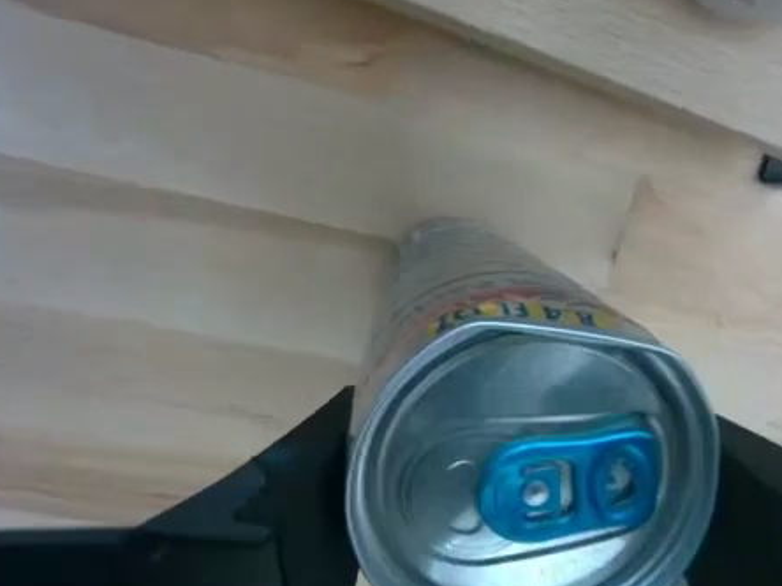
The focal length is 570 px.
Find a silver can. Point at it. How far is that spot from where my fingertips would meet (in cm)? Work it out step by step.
Where the fingertips would meet: pixel (514, 412), depth ≈ 11.0 cm
Silver can: pixel (532, 477), depth ≈ 7.8 cm
Forward = object depth - fingertip depth = 7.8 - 11.0 = -3.2 cm
Right of the fingertips ≈ 0.0 cm
Down from the fingertips ≈ 0.4 cm
Distance = √(forward² + right² + down²) = √((-3.2)² + 0.0² + 0.4²) = 3.2 cm
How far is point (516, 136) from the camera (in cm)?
19.5
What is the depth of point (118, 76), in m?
0.173
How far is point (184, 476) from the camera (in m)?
0.207
